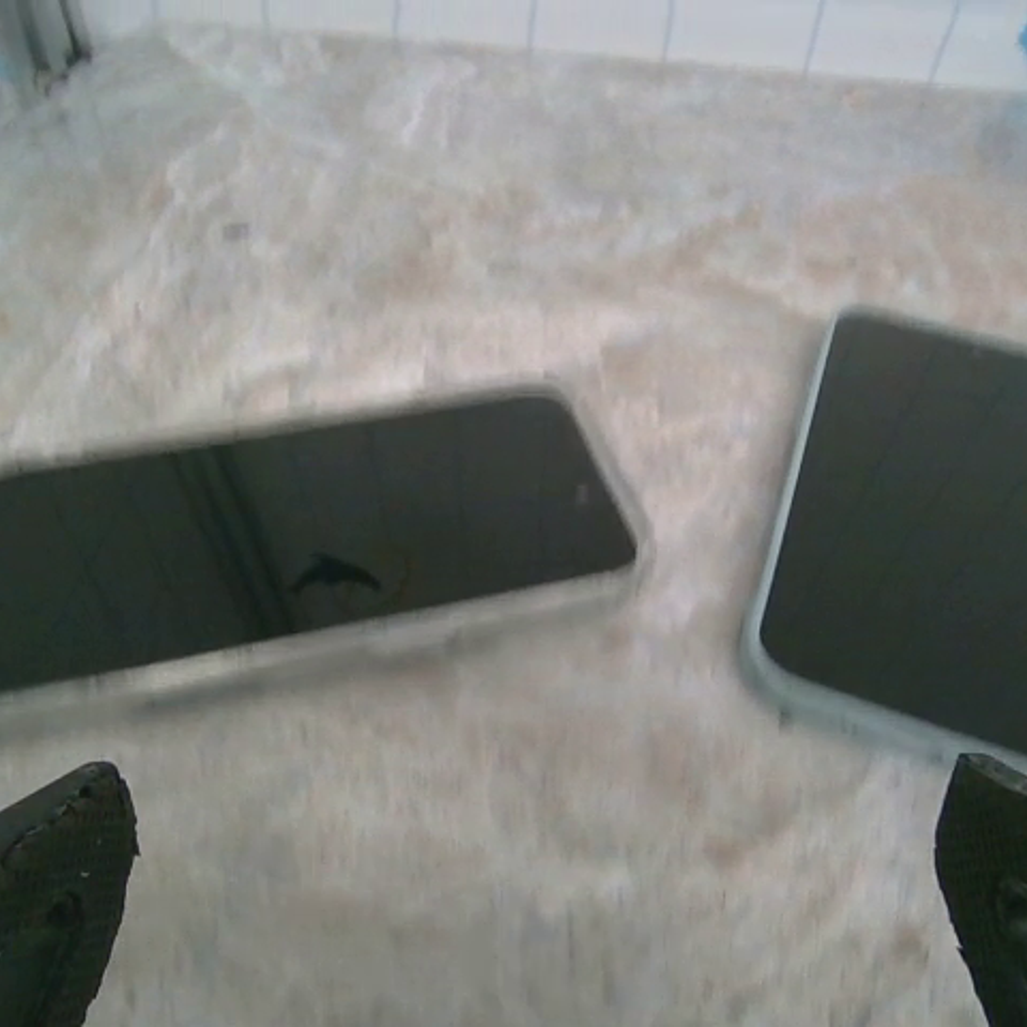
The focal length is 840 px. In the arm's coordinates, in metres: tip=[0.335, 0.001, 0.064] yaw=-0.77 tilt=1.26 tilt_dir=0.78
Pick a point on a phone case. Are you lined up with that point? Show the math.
Phone case: at (315, 653)
Going straight down, the gripper lands at: (508, 969)
Error right in the image ≈ -0.040 m
Error up in the image ≈ 0.056 m
Image right, in the arm's axes = (cos(yaw), sin(yaw)) = (cos(-0.77), sin(-0.77)) = (0.718, -0.696)
Image up, in the arm's axes = (-sin(yaw), cos(yaw)) = (0.696, 0.718)
Move = error right * image right + error up * image up = -0.040 * (0.718, -0.696) + 0.056 * (0.696, 0.718) = (0.010, 0.068) m
Goal = tip + move = (0.335, 0.001) + (0.010, 0.068) = (0.345, 0.069) m
Distance to move = sqrt(0.010^2 + 0.068^2) = 0.069 m
Lined up (within 0.02 m)? 0.069 >= 0.02, so no
